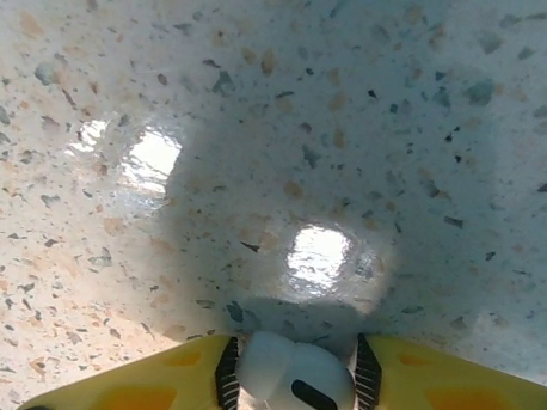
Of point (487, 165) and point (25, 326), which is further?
point (25, 326)

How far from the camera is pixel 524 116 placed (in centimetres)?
6.4

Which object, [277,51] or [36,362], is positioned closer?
[277,51]

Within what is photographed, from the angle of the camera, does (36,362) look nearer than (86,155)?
No

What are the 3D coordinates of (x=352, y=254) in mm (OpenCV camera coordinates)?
(14, 8, 81)

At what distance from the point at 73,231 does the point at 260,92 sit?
0.045 metres

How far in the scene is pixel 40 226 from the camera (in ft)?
0.286

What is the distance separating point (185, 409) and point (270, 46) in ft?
0.166

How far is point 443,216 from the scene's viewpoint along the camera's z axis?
0.074 m

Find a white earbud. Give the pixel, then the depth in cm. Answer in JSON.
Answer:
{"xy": [299, 385], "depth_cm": 8.5}

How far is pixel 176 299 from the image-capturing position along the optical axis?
0.302ft

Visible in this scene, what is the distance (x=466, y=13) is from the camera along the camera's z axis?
59 millimetres

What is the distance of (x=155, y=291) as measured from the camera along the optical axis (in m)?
0.092

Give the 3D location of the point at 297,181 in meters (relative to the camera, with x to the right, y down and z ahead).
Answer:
(0.004, -0.004, 0.074)

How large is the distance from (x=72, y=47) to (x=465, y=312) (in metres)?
0.079

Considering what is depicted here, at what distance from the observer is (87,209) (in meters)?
0.084

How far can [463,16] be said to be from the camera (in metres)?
0.059

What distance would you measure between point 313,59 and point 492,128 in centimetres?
2.8
